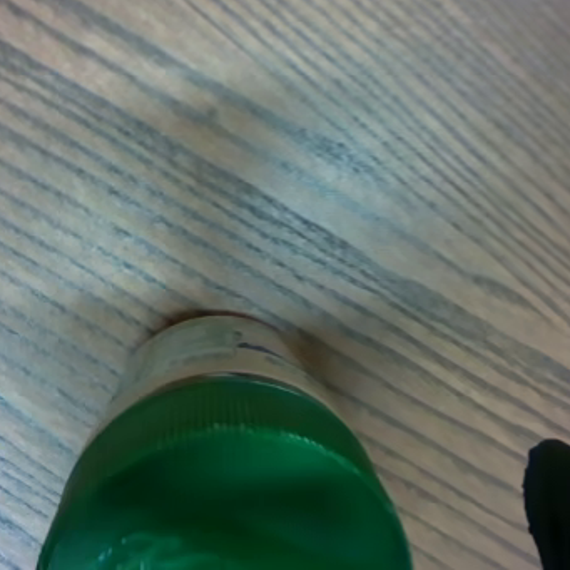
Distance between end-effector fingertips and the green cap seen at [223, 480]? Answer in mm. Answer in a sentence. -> It's 16 millimetres.
